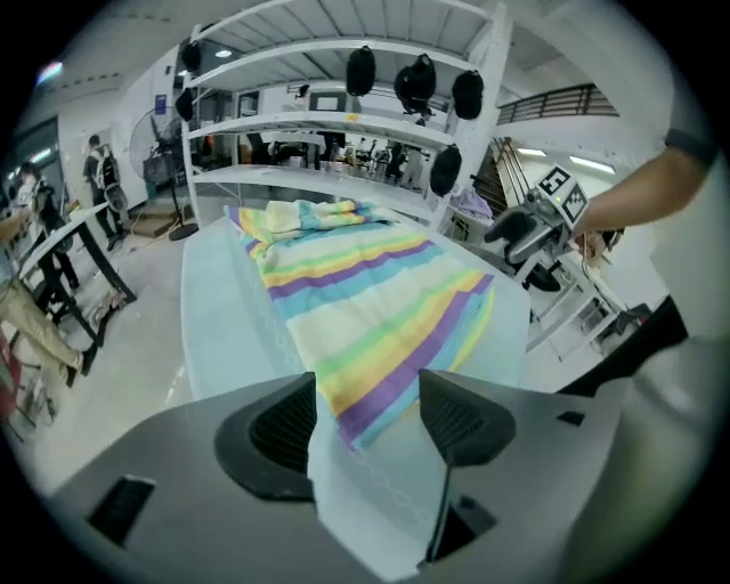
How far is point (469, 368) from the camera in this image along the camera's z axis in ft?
0.612

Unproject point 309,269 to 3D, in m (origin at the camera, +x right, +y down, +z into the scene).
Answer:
(-0.093, -0.033, 0.268)

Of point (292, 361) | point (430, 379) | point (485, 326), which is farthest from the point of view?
point (485, 326)

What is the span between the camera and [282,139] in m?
1.560

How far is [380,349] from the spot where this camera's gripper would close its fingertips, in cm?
7.8

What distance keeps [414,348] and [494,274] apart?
356 mm

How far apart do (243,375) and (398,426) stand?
15.1 centimetres

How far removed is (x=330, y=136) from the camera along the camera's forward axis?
1880 millimetres

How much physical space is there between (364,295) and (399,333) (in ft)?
0.246

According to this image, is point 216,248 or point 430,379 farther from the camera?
point 216,248

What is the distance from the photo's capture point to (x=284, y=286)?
0.223 metres

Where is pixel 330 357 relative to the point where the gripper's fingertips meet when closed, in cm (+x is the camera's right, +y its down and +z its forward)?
(-4.6, 1.6, 5.7)

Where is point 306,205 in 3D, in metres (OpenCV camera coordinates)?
(-0.139, -0.194, 0.358)

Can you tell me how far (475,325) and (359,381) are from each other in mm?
199

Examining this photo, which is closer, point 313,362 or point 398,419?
point 398,419

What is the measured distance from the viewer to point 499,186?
3133 millimetres

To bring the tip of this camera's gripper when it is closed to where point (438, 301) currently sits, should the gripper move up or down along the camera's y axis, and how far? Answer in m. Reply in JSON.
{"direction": "up", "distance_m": 0.035}

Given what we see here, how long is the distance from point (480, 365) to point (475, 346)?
0.030 metres

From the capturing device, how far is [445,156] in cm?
65.3

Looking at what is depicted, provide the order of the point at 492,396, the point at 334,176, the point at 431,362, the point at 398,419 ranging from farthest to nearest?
the point at 334,176 > the point at 431,362 > the point at 398,419 > the point at 492,396

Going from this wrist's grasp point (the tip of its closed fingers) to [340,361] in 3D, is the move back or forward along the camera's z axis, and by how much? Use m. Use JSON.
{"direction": "forward", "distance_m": 0.057}

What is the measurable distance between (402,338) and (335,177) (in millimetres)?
1351

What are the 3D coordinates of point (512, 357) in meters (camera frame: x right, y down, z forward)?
(0.222, 0.103, 0.207)

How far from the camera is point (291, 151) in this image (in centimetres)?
229.6

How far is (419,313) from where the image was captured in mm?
240

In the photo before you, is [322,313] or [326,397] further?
[322,313]

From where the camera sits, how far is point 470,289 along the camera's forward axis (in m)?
0.312
